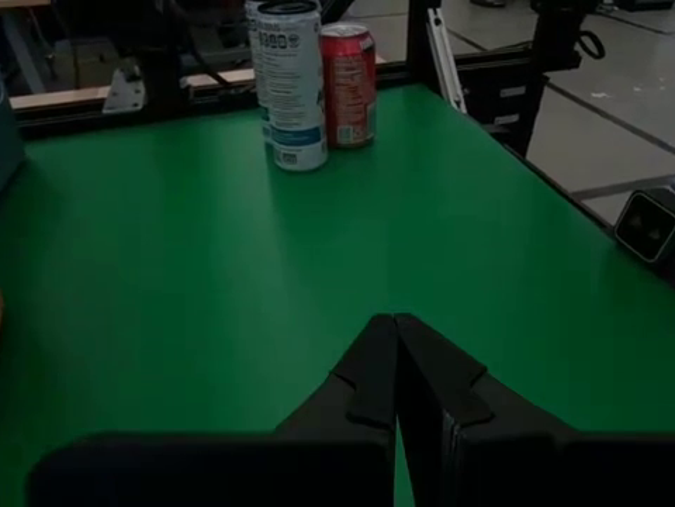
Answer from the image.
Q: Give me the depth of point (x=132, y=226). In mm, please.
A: about 417 millimetres
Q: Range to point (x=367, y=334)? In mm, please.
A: about 93 millimetres
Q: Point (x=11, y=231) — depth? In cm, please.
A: about 41.6 centimetres
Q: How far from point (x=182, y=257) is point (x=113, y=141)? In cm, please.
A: about 26.8 centimetres
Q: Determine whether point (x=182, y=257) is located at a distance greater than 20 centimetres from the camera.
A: yes
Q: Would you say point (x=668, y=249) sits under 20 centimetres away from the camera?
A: no
